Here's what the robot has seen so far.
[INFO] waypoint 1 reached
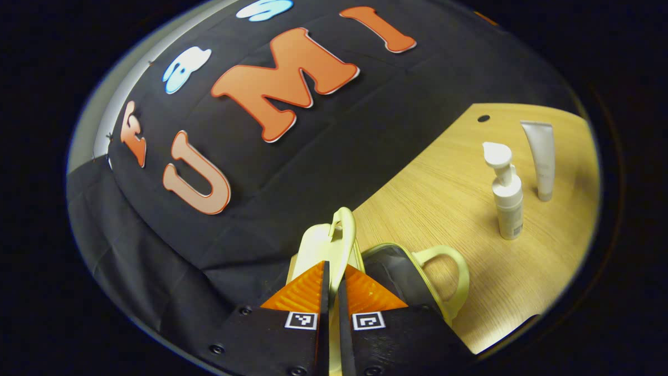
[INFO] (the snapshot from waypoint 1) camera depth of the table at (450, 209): 35.9 cm
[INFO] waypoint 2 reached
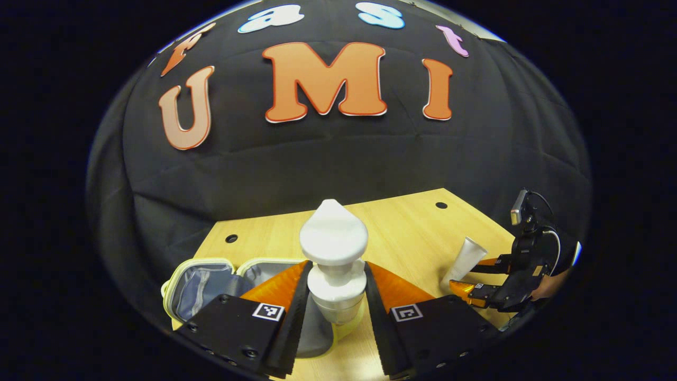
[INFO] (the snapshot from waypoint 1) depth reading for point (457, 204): 35.2 cm
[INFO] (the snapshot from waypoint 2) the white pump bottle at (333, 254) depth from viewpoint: 8.1 cm
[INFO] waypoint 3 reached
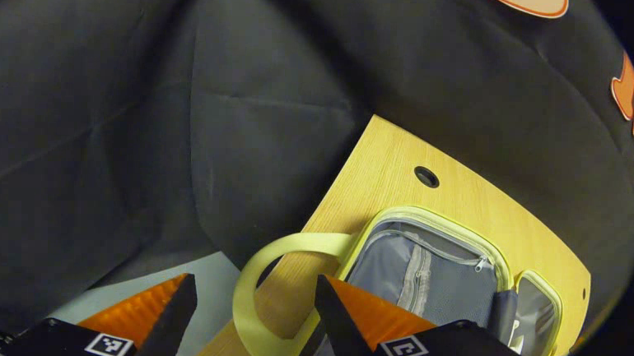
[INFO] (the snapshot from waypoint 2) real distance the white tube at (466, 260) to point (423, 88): 63.1 cm
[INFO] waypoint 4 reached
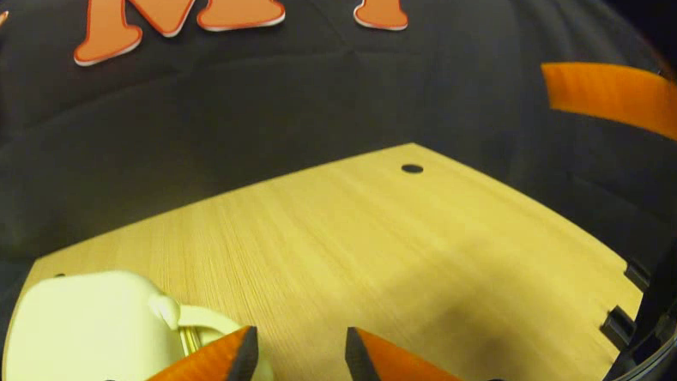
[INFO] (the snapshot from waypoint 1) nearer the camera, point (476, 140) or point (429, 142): Point (476, 140)
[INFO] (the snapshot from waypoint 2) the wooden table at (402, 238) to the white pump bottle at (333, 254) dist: 47.7 cm
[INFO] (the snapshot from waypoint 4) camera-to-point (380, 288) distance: 35.9 cm
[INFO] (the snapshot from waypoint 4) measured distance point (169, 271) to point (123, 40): 47.7 cm
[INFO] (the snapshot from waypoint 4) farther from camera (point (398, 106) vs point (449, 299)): Point (398, 106)
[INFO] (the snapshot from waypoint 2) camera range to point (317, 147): 53.8 cm
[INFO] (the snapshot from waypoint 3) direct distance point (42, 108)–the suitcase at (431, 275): 63.8 cm
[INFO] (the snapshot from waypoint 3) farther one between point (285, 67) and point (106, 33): Point (285, 67)
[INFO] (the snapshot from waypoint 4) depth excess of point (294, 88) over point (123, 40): 25.6 cm
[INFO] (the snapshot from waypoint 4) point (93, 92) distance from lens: 31.0 cm
